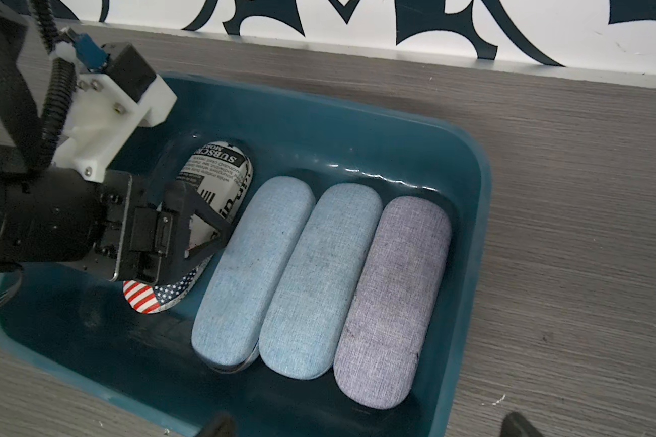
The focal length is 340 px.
1. Hey, how wide's the lavender case?
Approximately 5.8 cm.
2. Straight-line distance, the teal storage tray located at (470, 265) to the lavender case located at (393, 298)?
Approximately 6.0 cm.
